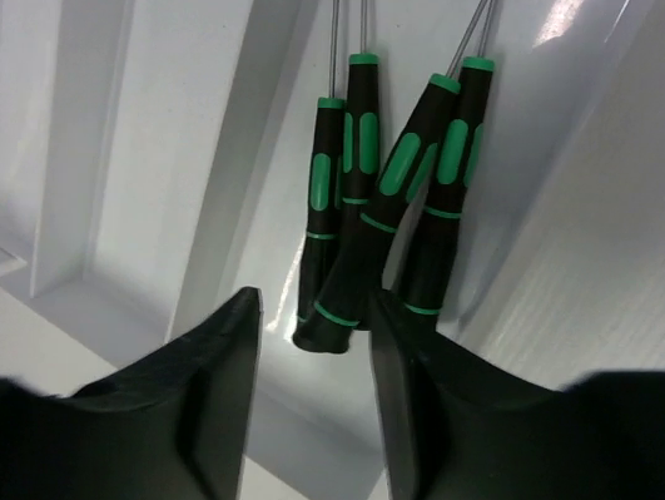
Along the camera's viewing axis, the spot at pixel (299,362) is 8.7 inches out.
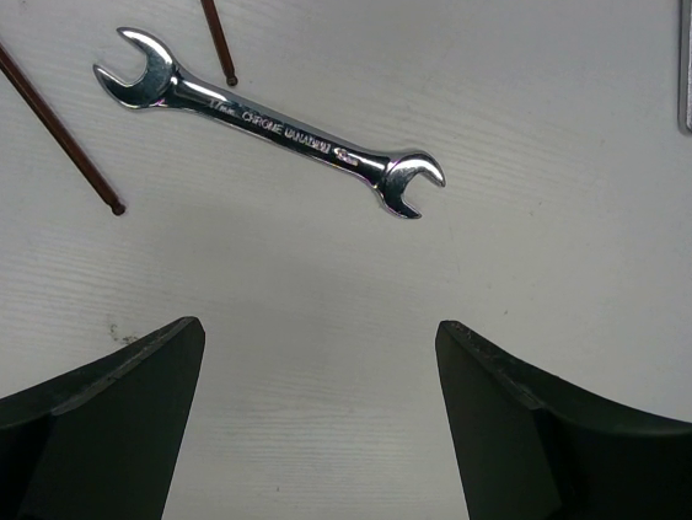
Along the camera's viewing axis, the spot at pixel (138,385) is 4.0 inches out.
